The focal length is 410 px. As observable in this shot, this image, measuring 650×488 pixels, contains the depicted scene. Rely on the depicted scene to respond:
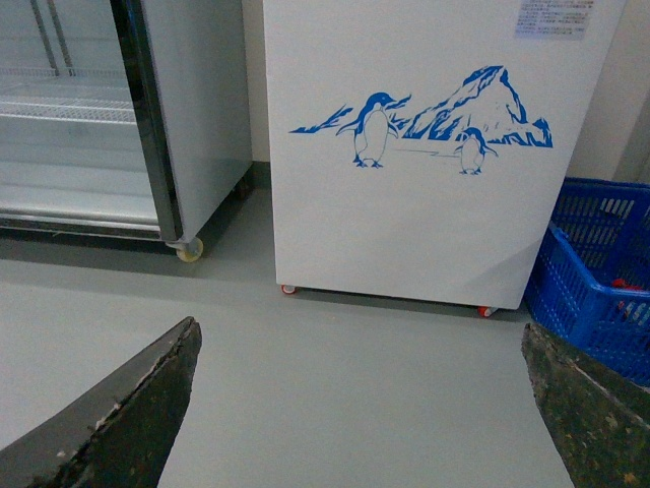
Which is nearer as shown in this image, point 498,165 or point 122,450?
point 122,450

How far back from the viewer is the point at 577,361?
0.082 m

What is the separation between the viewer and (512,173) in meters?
0.672

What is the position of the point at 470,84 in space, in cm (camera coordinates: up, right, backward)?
(25.1, 22.2, -61.3)

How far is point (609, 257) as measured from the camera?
3.101ft

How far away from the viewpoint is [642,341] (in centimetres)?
68.5

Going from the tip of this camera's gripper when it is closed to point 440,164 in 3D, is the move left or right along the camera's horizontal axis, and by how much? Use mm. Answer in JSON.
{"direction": "right", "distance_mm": 187}

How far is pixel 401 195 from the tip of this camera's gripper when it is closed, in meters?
0.651

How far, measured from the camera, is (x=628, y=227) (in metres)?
0.900

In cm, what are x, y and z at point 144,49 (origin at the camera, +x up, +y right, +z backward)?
(33.1, -29.7, -66.3)

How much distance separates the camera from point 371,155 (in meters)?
0.699

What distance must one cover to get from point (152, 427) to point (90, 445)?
18 mm

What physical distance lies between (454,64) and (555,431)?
2.055 ft

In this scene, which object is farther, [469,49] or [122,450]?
[469,49]

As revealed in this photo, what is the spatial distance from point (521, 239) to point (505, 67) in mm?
301

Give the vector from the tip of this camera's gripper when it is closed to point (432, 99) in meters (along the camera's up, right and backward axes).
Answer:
(0.258, 0.160, -0.533)

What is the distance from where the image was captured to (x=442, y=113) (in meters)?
0.641

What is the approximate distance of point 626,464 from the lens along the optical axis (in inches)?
2.75

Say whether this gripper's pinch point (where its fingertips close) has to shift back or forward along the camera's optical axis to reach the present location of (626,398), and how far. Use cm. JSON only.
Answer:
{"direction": "back", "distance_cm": 3.0}

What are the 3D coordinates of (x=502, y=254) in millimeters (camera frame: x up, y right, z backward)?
(-9, 333, -757)

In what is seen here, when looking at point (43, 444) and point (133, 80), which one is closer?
point (43, 444)

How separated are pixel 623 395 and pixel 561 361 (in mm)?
13

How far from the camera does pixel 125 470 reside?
0.071 meters

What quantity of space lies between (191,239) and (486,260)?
2.000 feet

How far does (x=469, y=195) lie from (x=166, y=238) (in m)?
0.600
